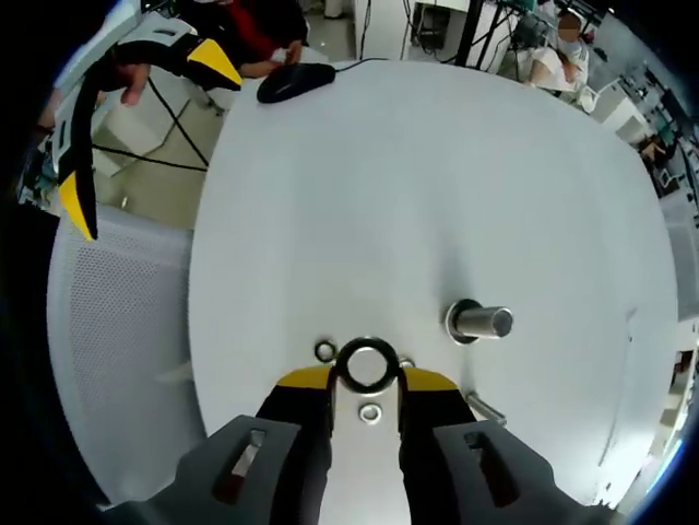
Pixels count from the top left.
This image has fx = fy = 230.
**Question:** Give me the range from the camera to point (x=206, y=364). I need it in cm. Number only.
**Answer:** 17.7

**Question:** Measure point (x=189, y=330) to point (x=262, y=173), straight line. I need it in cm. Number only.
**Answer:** 18.2

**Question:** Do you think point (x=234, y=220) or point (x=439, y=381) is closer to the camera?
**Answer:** point (x=439, y=381)

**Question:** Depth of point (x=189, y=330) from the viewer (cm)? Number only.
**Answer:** 18.5

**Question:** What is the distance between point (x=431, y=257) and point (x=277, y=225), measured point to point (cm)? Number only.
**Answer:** 14.0

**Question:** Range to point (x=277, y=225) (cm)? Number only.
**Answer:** 20.2

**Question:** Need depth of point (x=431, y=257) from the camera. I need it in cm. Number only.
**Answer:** 18.9

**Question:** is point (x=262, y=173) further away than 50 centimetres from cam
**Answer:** No

